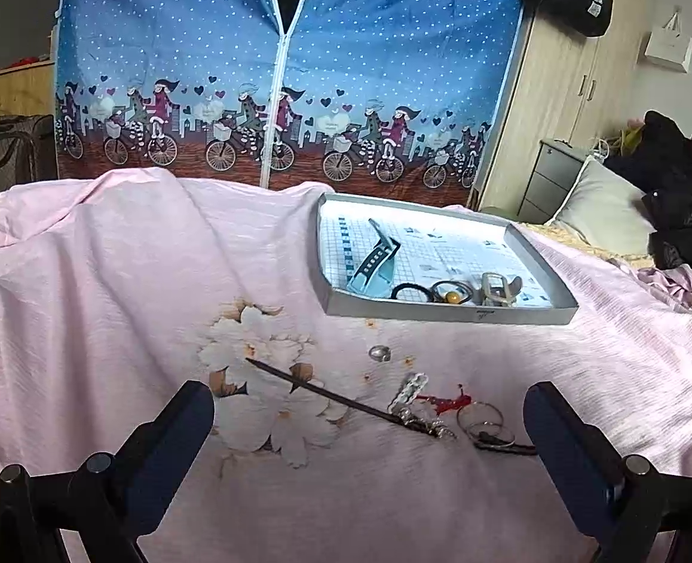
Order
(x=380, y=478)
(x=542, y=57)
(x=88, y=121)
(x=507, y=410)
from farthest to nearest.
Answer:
(x=542, y=57) → (x=88, y=121) → (x=507, y=410) → (x=380, y=478)

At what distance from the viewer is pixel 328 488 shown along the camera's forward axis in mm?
212

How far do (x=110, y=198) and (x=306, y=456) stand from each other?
44.8cm

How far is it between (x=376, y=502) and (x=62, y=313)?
0.290 metres

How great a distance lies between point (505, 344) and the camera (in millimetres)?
402

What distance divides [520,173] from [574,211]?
1.675ft

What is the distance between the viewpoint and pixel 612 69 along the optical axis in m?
1.110

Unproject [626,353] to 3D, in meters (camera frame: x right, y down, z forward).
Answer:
(0.404, 0.106, 0.411)

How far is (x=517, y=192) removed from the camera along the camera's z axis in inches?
55.67

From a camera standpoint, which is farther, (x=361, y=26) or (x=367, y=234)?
(x=361, y=26)

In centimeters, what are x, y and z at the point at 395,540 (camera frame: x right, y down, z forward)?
(2.8, 15.8, 18.3)

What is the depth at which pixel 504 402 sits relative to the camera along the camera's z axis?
0.324 m

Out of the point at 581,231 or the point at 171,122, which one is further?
the point at 171,122

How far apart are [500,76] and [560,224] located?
60.1 cm

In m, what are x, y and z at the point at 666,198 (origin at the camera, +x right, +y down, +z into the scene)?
(0.898, -0.233, 0.722)

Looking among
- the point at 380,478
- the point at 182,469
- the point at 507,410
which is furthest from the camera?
the point at 507,410

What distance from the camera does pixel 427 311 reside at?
405 mm

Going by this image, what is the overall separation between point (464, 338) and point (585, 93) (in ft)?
4.785

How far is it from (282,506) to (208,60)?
109.0 centimetres

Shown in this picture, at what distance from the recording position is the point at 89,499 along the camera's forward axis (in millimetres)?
51

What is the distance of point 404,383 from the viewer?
1.095 feet

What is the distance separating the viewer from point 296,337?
34.7 centimetres

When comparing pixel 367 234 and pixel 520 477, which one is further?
pixel 367 234
